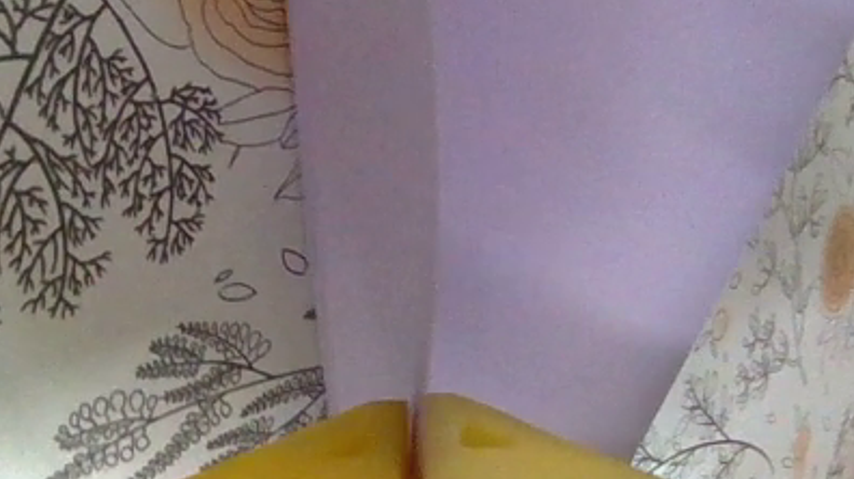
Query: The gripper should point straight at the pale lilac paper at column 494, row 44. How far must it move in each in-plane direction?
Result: 13 mm right; 27 mm up
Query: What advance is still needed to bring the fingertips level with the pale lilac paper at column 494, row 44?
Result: About 55 mm
